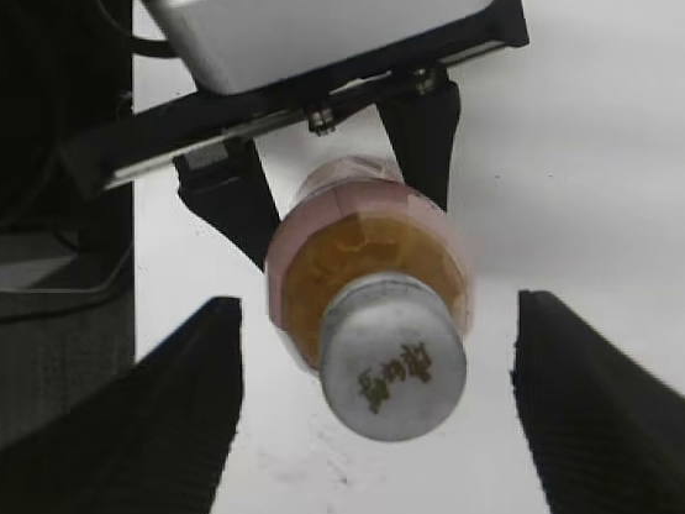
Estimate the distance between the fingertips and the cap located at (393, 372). Around 0.8 cm.
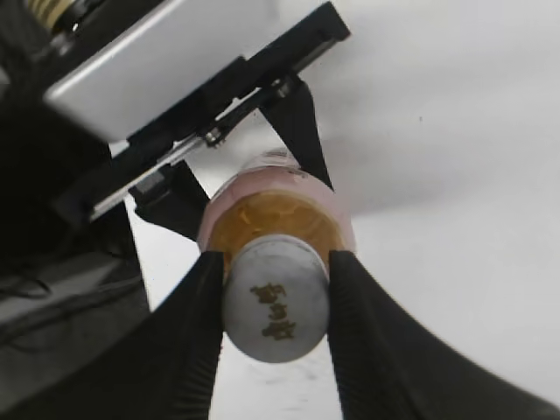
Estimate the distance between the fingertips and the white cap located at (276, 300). Around 1.2 cm.
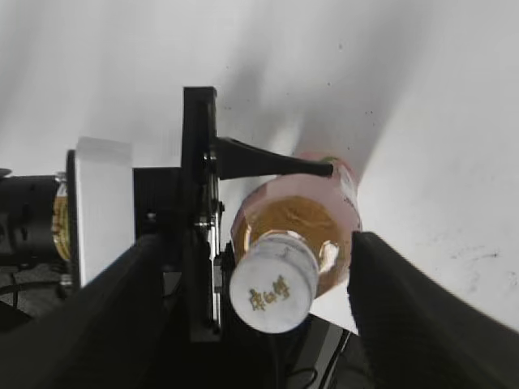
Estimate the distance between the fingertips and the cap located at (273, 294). Around 1.8 cm.
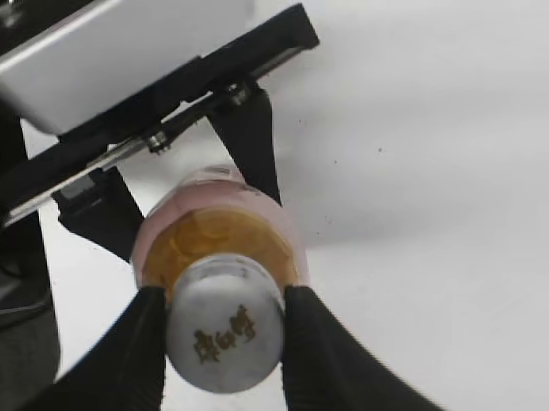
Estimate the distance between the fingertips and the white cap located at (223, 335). Around 0.8 cm.
